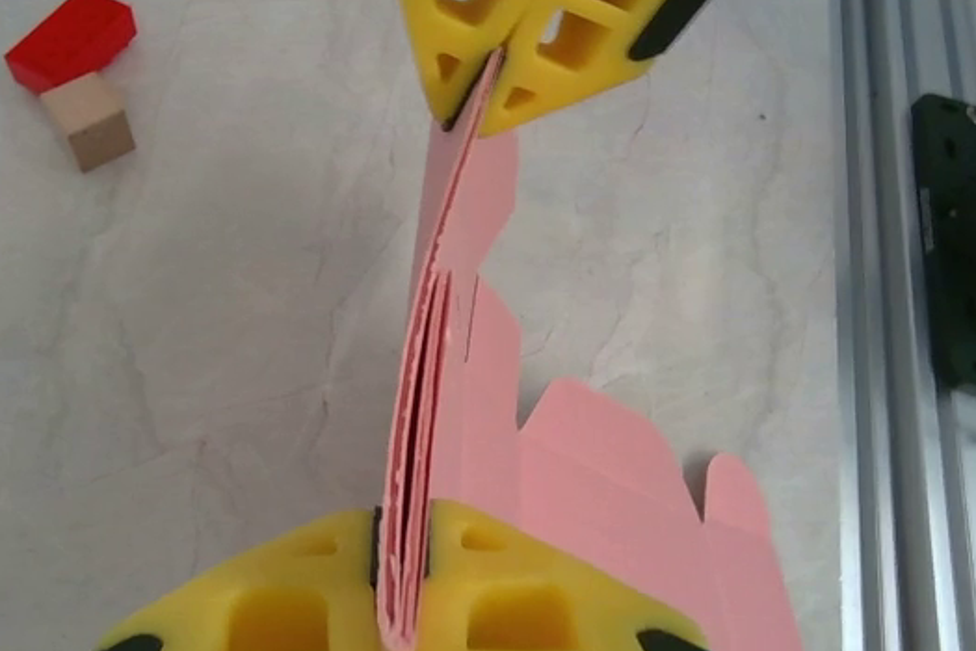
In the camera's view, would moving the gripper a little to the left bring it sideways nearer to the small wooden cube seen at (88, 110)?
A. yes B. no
A
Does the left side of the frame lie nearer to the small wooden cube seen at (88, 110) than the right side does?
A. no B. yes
B
